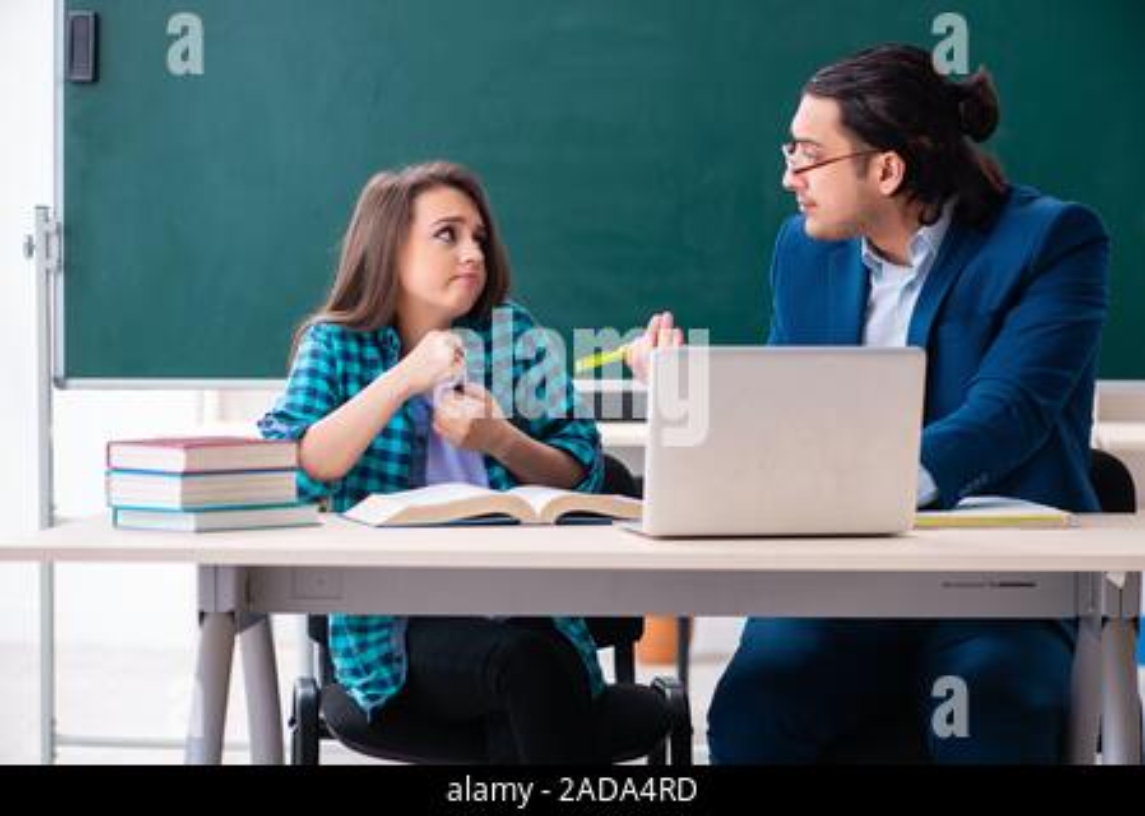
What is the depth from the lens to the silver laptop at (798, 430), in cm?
348.1
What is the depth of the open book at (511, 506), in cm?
371.3
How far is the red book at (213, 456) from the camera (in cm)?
361.0
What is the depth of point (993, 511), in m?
3.737
